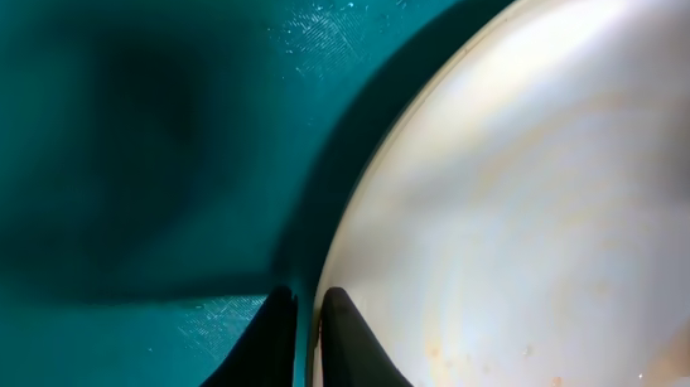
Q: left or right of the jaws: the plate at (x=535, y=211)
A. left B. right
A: B. right
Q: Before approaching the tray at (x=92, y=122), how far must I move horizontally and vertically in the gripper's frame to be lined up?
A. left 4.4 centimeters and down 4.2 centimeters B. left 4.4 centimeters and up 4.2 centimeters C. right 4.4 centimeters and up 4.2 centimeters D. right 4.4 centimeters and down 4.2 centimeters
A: B. left 4.4 centimeters and up 4.2 centimeters
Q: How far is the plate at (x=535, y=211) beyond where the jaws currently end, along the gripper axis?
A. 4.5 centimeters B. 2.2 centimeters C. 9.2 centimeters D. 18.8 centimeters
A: B. 2.2 centimeters
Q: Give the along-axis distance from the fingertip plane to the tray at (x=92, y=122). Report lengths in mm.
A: 9 millimeters.
